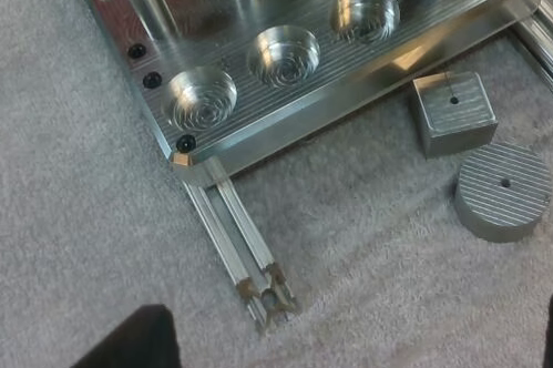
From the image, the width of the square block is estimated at 4 centimetres.
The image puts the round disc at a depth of 36 centimetres.
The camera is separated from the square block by 38 centimetres.
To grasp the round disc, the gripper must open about 5 centimetres.
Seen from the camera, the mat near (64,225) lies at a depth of 40 centimetres.
